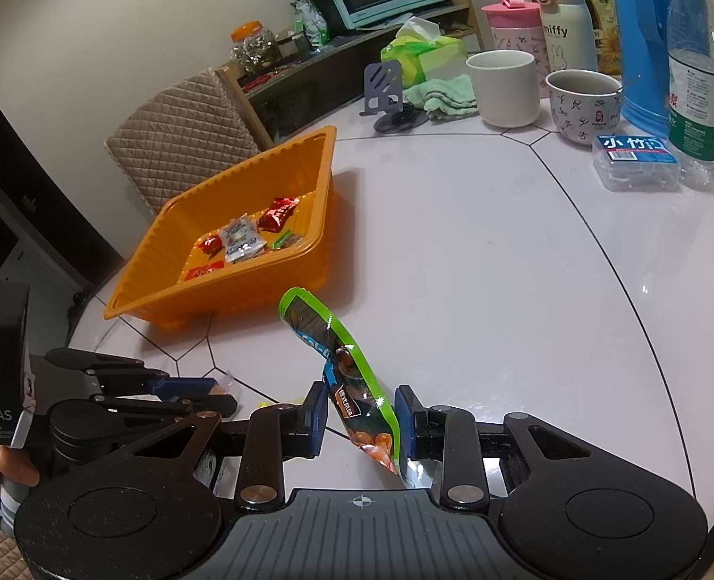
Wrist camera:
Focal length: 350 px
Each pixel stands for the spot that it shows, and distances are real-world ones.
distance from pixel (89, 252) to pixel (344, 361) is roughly 3.276 metres
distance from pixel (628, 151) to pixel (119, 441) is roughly 0.438 metres
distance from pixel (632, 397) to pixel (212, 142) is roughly 1.203 metres
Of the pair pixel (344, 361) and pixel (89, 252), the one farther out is pixel (89, 252).
